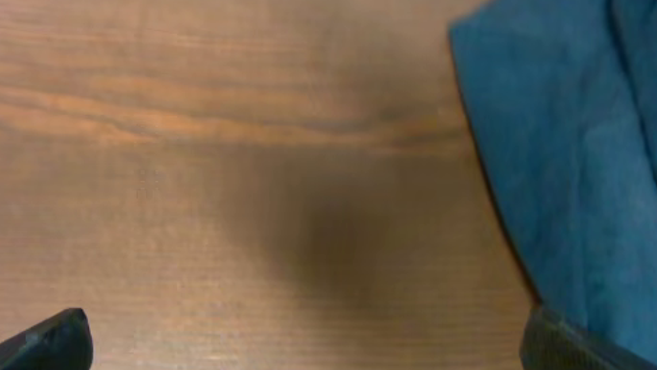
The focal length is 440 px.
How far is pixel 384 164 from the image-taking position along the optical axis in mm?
300

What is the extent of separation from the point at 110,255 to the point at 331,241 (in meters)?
0.13

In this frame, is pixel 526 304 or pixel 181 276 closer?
pixel 181 276

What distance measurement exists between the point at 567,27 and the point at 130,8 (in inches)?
12.85

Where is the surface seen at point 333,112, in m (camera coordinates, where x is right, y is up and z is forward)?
(0.003, 0.051, 0.309)

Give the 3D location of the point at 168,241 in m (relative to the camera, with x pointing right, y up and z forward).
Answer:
(-0.098, -0.034, 0.262)

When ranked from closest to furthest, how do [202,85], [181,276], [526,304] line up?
[181,276] < [526,304] < [202,85]

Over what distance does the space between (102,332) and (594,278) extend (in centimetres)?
28.1

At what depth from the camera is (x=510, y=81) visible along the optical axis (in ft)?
1.05

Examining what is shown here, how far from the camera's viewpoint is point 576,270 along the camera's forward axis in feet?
0.85

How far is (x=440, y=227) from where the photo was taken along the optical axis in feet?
0.95

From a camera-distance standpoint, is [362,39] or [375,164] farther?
[362,39]

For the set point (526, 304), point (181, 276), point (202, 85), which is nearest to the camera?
point (181, 276)

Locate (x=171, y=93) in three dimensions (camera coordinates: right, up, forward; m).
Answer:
(-0.109, 0.063, 0.298)

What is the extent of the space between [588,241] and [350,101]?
0.568 feet

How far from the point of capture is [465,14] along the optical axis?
0.36m

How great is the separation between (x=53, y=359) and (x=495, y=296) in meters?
0.25

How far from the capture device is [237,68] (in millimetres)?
312

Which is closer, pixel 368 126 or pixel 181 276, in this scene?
pixel 181 276

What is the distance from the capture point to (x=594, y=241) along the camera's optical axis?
0.27 metres

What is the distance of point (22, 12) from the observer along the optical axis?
0.31 metres

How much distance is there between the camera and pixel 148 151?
0.28 metres

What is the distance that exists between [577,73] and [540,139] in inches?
2.51
